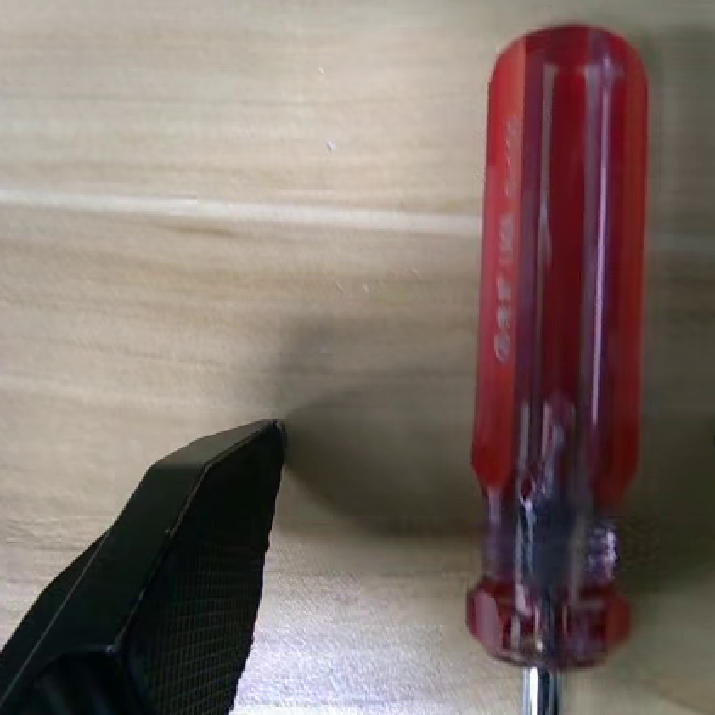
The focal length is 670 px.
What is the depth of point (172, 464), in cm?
7.7
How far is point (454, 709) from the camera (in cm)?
10.0
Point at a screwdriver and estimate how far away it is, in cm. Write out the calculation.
Location: (564, 185)
Endpoints: (476, 403), (637, 409)
Apparent size = sqrt((637 - 476)^2 + (409 - 403)^2) = 161 px
Physical size ≈ 2.2 cm
Distance from the camera = focal length * physical size / apparent size = 670 * 2.2 / 161 = 9.2 cm
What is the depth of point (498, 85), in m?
0.093
